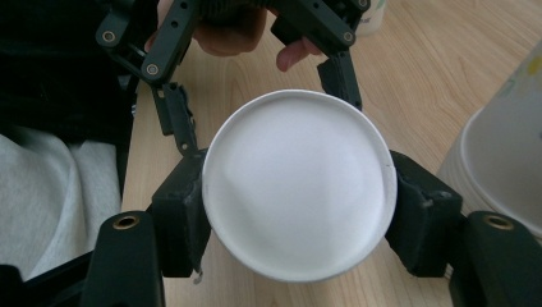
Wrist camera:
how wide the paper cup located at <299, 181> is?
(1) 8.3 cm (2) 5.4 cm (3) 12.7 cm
2
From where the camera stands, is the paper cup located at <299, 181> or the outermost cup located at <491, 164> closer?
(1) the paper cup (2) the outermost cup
1
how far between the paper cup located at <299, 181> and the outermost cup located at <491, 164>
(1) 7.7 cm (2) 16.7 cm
1
